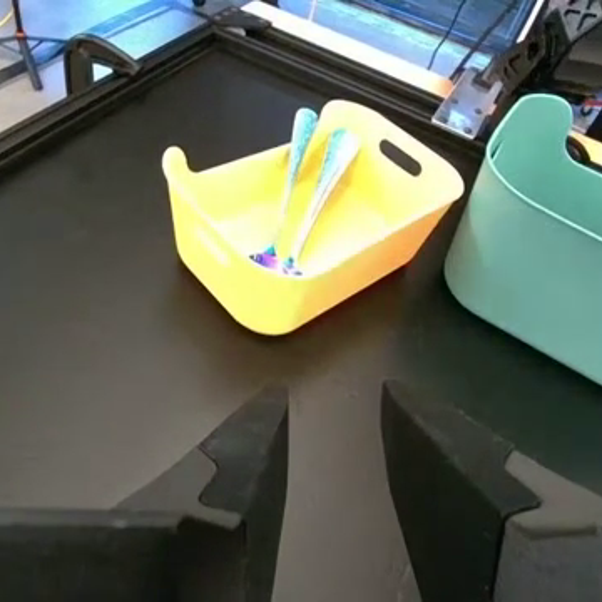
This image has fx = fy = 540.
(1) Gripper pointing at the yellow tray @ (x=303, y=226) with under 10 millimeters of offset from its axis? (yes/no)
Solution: No
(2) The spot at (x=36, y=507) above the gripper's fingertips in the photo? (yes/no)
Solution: No
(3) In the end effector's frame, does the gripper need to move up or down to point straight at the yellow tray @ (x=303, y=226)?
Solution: down
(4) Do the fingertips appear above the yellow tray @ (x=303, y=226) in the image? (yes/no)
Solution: No
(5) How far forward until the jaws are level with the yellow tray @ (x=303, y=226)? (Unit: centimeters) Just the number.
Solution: 32
